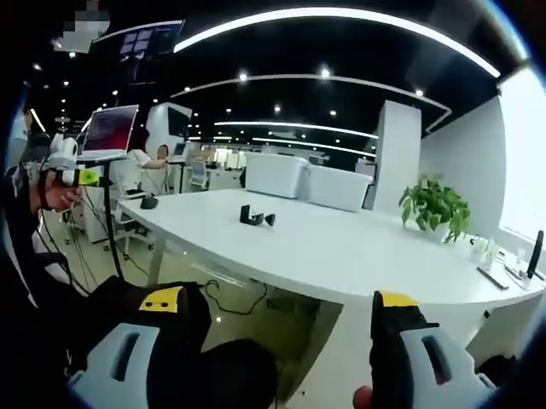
Input: What is the distance between the camera and the point at (398,180)? Reply in plain English.
Output: I'd say 102.0 inches.
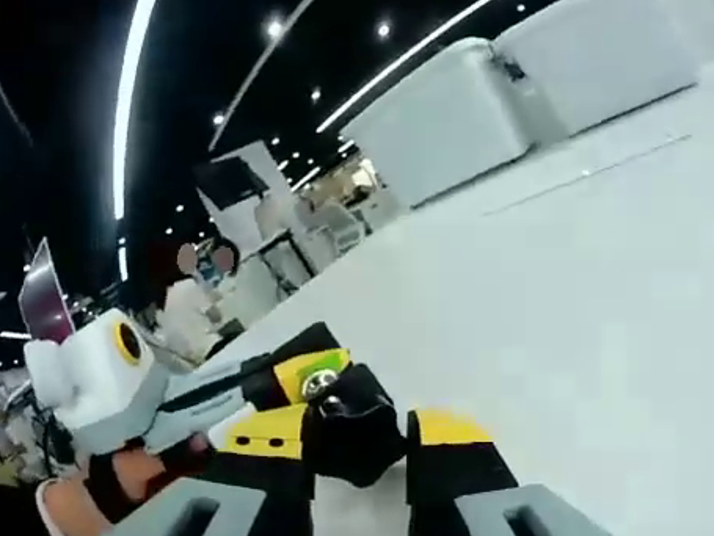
Input: What is the distance between the camera and the point at (244,475)? Reply in plain English.
Output: I'd say 2.5 inches.
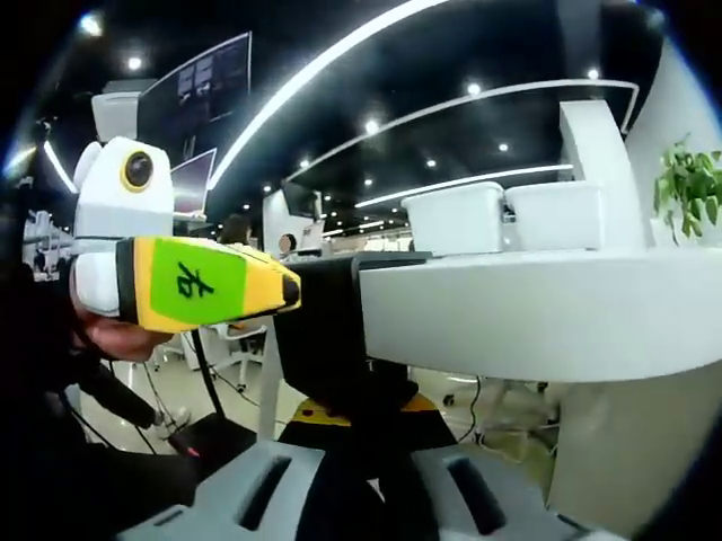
Input: What is the distance between the camera and the point at (464,176)? Reply in plain English.
Output: I'd say 184.1 inches.
